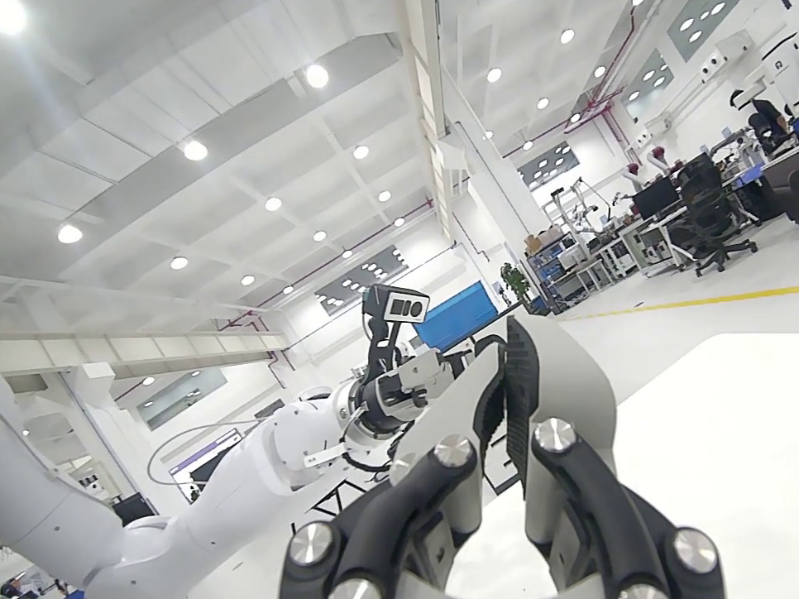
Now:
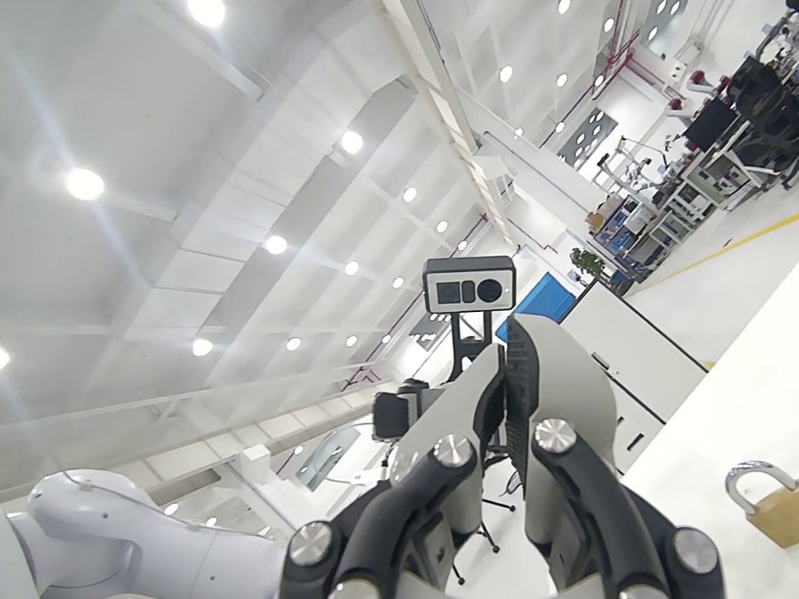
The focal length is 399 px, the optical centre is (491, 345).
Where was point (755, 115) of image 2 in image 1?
[693, 204]
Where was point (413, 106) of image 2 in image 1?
[394, 67]
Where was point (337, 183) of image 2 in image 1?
[285, 111]
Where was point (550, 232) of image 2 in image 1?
[488, 239]
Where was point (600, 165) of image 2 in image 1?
[553, 196]
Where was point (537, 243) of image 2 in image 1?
[473, 246]
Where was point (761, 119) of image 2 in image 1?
[696, 209]
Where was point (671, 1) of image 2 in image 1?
[658, 74]
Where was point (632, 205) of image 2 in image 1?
[569, 242]
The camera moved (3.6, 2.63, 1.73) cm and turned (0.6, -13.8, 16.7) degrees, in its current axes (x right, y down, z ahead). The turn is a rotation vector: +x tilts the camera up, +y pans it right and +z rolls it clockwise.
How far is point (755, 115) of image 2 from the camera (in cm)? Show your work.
Match in image 1: (693, 204)
Lens distortion: too large to triangulate
Depth ~ 366.8 cm
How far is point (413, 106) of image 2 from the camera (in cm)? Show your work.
Match in image 1: (394, 67)
Lens distortion: too large to triangulate
Depth ~ 411.2 cm
